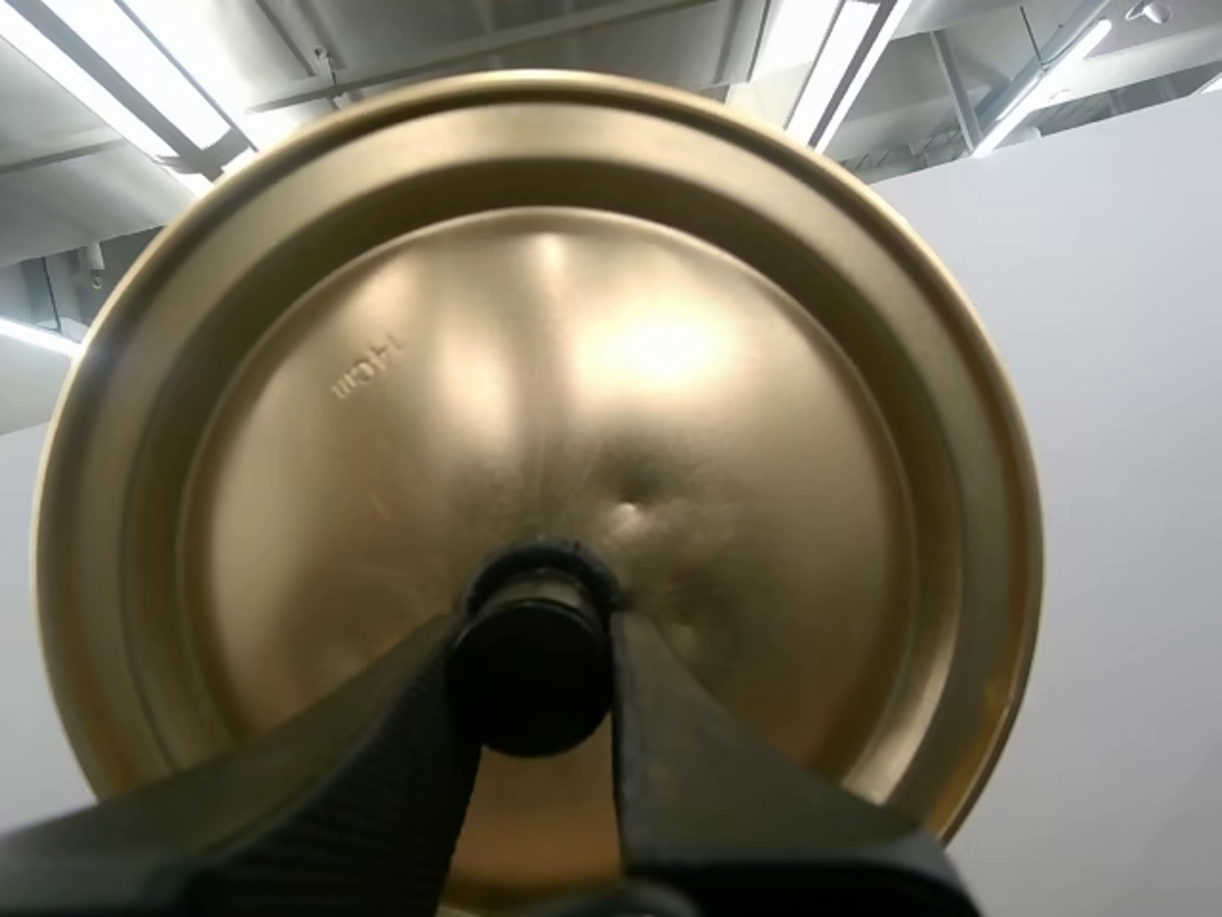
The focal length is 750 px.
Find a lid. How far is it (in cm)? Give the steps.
Location: (503, 310)
Endpoints: (56, 421), (1030, 467)
Span in the image = √((1030 − 56)² + (467 − 421)²) = 975 px
Real span ≈ 17.9 cm
Distance from the camera = focal length × real span ÷ span in the image = 750 × 17.9 ÷ 975 = 13.8 cm
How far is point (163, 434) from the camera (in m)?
0.139
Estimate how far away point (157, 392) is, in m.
0.136
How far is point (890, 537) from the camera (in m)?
0.147
